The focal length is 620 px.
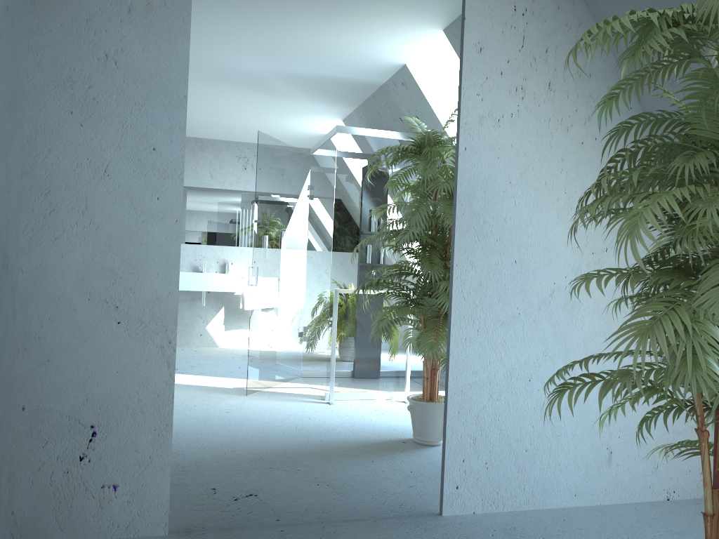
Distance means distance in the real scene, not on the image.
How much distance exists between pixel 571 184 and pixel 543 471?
49.8 inches

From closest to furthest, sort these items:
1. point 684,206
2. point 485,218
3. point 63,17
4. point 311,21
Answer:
point 684,206 → point 63,17 → point 311,21 → point 485,218

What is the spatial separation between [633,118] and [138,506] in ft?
7.10

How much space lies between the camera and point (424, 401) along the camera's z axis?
259 centimetres

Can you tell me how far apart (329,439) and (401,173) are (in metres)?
1.11

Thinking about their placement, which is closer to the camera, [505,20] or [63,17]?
[63,17]

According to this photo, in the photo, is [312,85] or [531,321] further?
[531,321]

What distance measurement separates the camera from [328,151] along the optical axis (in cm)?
247

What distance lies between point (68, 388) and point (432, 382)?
140 centimetres

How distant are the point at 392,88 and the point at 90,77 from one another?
3.73 feet

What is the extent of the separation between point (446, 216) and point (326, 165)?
1.79 feet

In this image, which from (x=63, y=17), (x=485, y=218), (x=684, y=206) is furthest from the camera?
(x=485, y=218)

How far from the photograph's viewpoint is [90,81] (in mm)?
2215

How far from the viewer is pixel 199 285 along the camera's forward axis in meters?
2.34

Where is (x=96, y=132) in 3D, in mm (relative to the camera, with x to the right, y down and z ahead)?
(-939, -488, 2224)

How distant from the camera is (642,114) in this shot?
76.1 inches

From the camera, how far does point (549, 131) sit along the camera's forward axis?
2717 mm

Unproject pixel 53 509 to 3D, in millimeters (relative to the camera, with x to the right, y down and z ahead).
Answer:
(-1081, 847, 2201)

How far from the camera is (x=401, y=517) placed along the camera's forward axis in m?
2.57

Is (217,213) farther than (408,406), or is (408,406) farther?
(408,406)

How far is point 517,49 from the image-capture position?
267 centimetres

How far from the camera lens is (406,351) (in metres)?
2.57

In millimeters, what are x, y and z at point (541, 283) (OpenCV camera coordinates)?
(795, 63, 2717)
